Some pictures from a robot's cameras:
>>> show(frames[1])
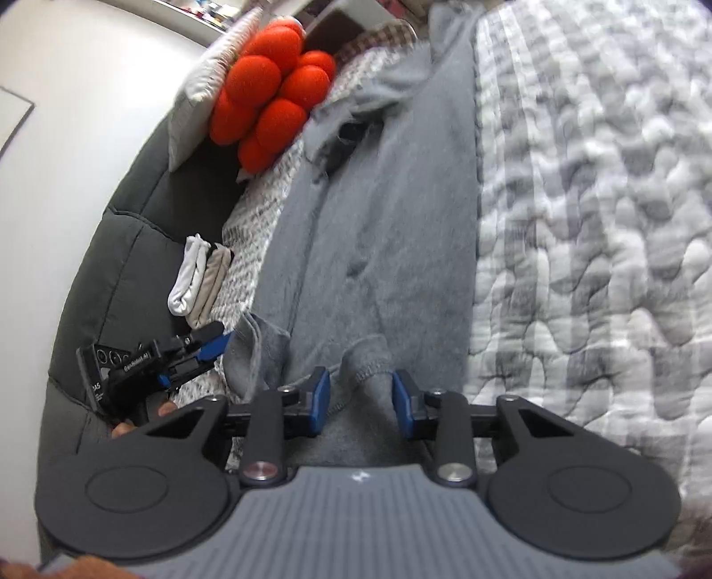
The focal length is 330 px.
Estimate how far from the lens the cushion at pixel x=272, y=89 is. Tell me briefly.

Maybe 24.7 in.

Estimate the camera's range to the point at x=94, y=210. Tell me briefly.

Looks like 34.2 in.

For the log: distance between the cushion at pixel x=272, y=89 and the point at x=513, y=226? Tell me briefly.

Close to 27.4 in.

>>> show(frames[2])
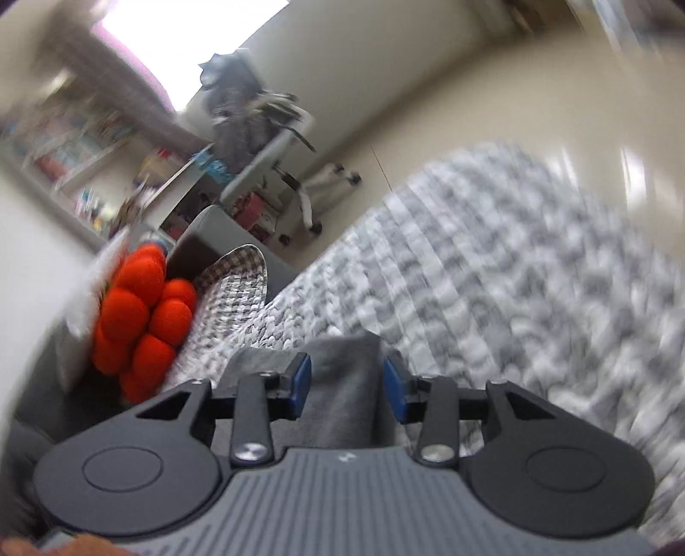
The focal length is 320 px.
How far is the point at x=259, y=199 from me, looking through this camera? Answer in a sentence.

That's 81.6 in.

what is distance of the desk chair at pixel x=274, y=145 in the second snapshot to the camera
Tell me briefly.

Depth: 53.0 in.

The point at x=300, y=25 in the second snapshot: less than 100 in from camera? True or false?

true

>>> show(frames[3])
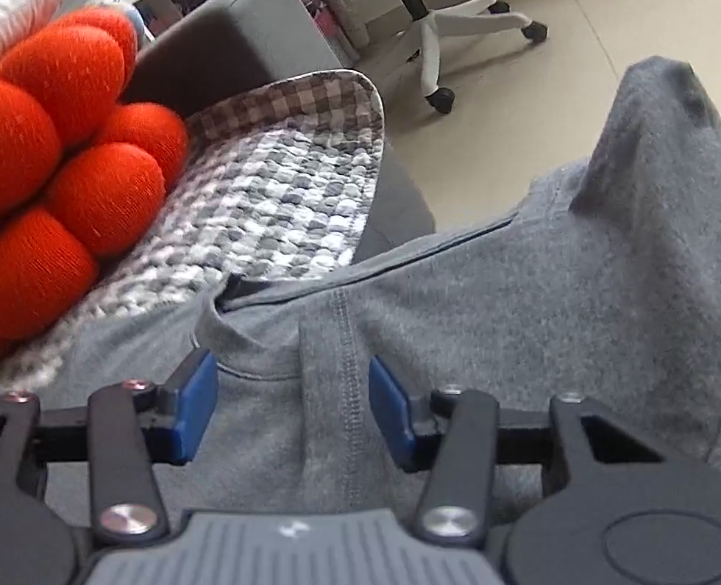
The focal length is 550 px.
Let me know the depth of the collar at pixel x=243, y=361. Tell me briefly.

About 8.9 in.

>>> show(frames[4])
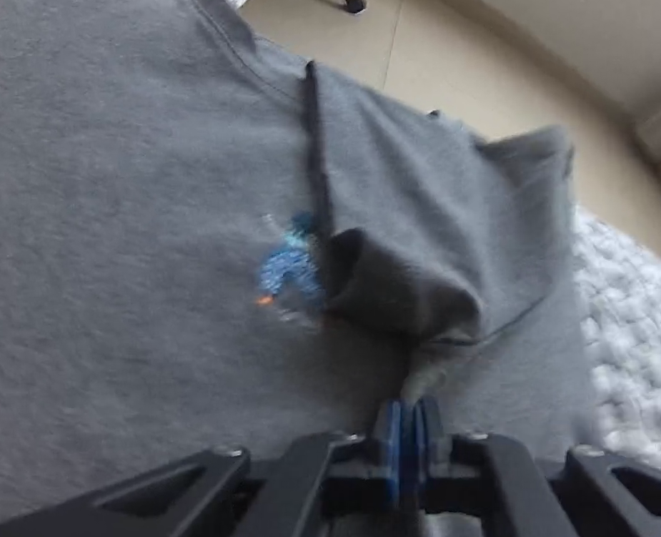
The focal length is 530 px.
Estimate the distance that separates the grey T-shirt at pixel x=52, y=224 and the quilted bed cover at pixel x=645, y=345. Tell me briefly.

Straight line: 11.9 in.

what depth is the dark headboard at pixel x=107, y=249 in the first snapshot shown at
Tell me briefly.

30.4 in, roughly.

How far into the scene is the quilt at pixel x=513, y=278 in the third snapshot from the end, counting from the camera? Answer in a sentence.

It's 7.5 in away.

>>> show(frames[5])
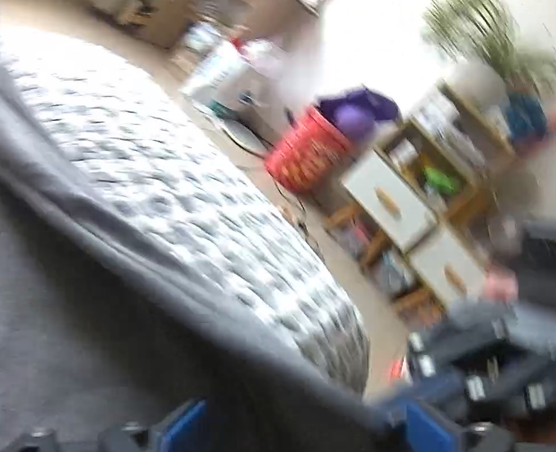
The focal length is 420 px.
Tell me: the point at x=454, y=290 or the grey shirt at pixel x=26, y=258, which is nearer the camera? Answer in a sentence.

The grey shirt at pixel x=26, y=258 is the nearer one.

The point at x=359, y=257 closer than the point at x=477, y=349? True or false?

false

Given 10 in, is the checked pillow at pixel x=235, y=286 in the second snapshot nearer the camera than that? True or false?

false

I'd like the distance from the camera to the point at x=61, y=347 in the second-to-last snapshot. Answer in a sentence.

It's roughly 5.1 in from the lens.

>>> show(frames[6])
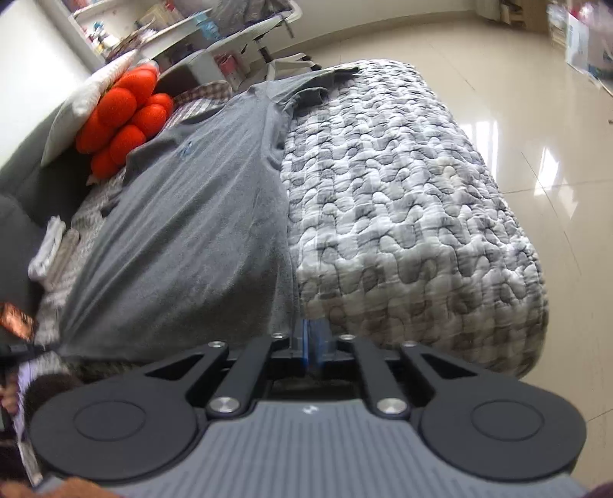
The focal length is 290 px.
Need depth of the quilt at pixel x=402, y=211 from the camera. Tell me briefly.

8.8 in, roughly.

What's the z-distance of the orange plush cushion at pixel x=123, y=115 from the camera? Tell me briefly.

Approximately 25.7 in.

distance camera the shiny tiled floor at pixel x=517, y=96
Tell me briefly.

31.5 in or so.

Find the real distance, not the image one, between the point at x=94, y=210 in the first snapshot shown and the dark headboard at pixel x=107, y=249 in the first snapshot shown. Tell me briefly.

About 10.5 in.

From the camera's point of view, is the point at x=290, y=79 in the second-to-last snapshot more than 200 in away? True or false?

false

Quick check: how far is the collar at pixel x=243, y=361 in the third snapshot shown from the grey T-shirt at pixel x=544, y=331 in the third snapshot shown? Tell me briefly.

About 5.0 in, straight-line.

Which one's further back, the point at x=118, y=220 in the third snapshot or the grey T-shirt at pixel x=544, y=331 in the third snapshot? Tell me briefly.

The point at x=118, y=220 in the third snapshot, by depth.

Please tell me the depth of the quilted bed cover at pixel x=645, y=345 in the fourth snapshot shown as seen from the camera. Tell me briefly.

Maybe 10.7 in.

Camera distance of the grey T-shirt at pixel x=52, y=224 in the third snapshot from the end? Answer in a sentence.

It's 5.8 in away.

